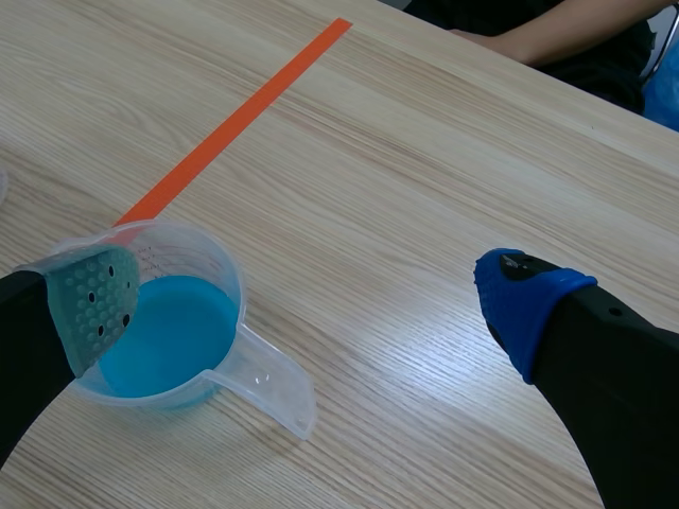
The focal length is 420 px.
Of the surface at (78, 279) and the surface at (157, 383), the surface at (157, 383) is lower.
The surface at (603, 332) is 220 millimeters above the work surface.
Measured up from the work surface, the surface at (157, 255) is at 63 millimeters.
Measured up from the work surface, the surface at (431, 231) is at 0 millimeters.
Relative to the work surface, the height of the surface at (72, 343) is 186 millimeters.
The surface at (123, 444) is 0 millimeters above the work surface.
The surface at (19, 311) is 202 millimeters above the work surface.
